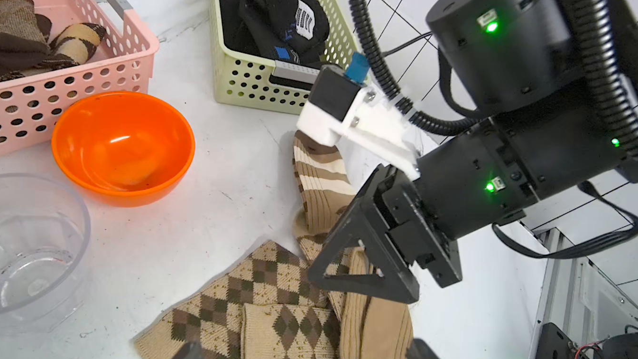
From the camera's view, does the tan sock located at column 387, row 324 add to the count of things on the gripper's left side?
No
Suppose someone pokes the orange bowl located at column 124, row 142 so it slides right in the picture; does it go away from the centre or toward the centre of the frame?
Toward the centre
